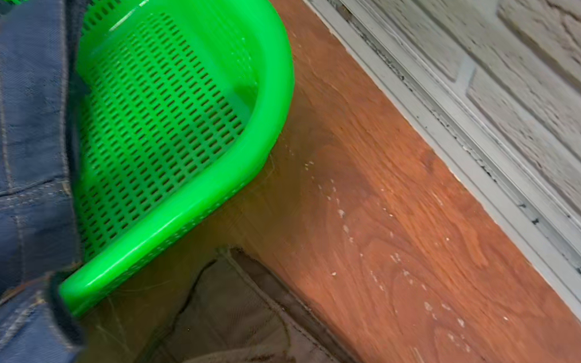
Q: What's the camera's distance to the spot at x=67, y=57?
A: About 253 millimetres.
Q: Report the point-to-point distance between the spot at x=376, y=228 and the spot at x=183, y=206.
A: That's roughly 131 millimetres.
Q: What is the distance between the camera and the spot at x=109, y=6?
A: 343 millimetres or so.
Q: From the camera's point of view, is the spot at x=186, y=4 or the spot at x=22, y=197 farther away?
A: My answer is the spot at x=186, y=4.
Q: Taking depth into account, what's the distance between the spot at x=67, y=57 and the spot at x=109, y=6?
A: I get 114 millimetres.
Q: Depth reading at the spot at x=376, y=228?
A: Roughly 258 millimetres.
Q: How far from the spot at x=577, y=125 is the spot at x=22, y=197?
A: Around 353 millimetres, point to point.
